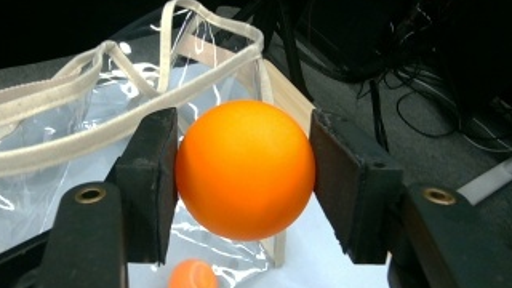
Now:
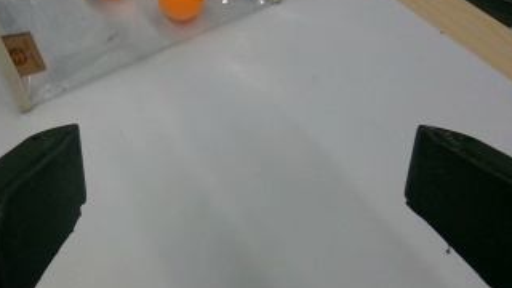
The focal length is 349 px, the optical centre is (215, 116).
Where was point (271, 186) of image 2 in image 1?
out of view
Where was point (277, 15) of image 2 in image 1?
[278, 285]
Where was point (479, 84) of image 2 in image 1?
out of view
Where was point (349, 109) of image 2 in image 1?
out of view
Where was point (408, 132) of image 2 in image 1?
out of view
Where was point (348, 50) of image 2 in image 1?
out of view
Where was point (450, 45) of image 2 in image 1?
out of view
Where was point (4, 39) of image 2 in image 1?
out of view
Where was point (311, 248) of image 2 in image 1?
out of view
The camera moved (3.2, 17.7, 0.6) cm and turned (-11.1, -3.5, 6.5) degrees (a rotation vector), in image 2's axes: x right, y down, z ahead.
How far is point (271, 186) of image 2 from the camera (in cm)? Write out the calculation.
In image 1: out of view, so can't triangulate
Depth ≈ 23.5 cm
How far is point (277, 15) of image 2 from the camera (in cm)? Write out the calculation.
In image 1: (278, 285)
Lens distortion: small
With the camera's turn undone = (278, 285) rotated by (11.1, 3.5, -6.5) degrees = (309, 201)
Parallax in y = 201 - 15 = 186 px
Pixels from centre = 201 - 116 = 85 px
Depth = (focal length · move down - pixels from centre · move ahead) / parallax = (349 · 17.7 - 85 · 0.6) / 186 = (6177.3 - 51) / 186 = 6126.3 / 186 = 32.9 cm
